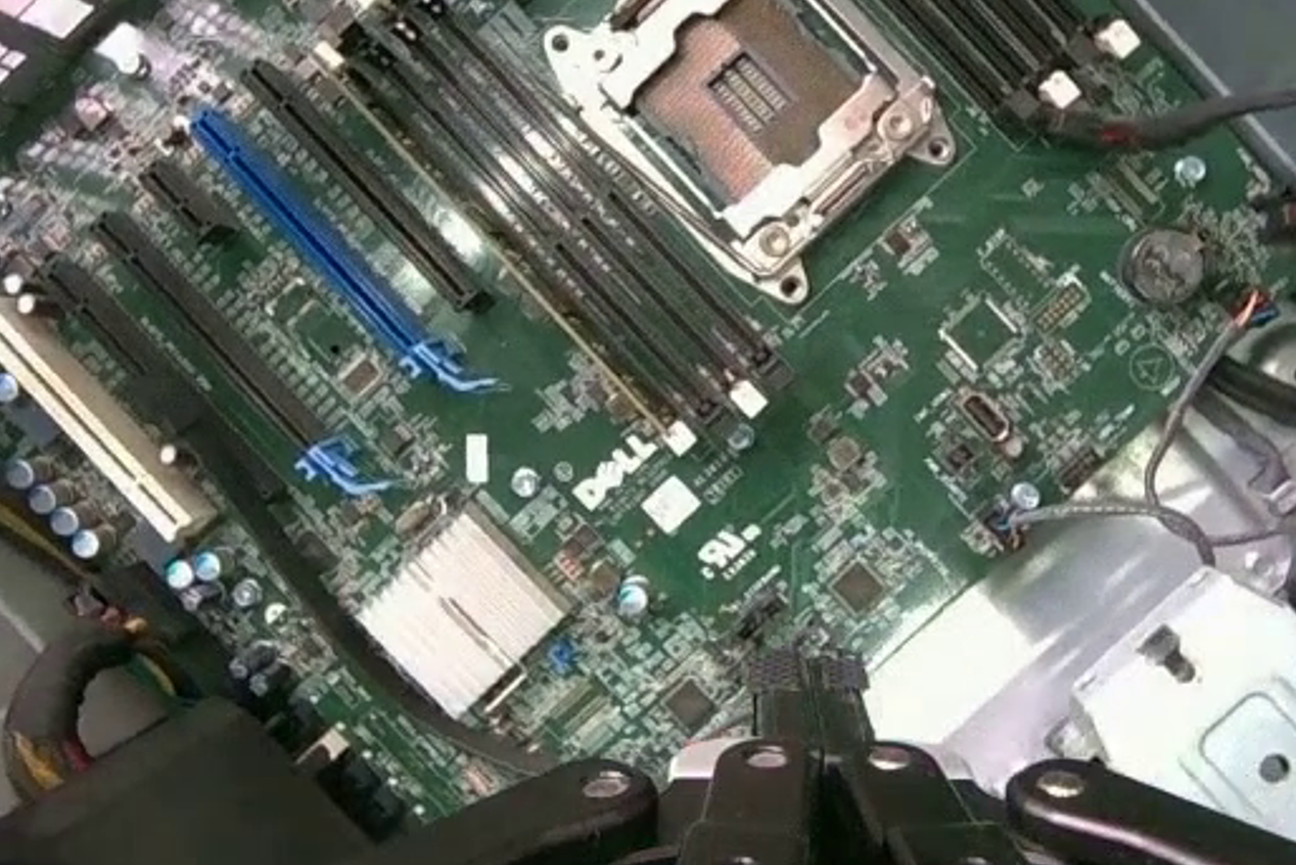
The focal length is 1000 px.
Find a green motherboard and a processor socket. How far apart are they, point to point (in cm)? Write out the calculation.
Green motherboard: at (972, 349), depth ≈ 28.1 cm
Processor socket: at (737, 76), depth ≈ 27.8 cm
Gap across the image ≈ 10.1 cm
Depth gap = 28.1 - 27.8 = 0.3 cm
Distance = sqrt(gap across the image^2 + depth gap^2) = sqrt(10.1^2 + 0.3^2) = 10.1 cm
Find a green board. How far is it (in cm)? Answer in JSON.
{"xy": [972, 278], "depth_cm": 28.0}
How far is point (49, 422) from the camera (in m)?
0.284
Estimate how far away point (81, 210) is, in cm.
28.7
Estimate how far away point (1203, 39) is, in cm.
26.1
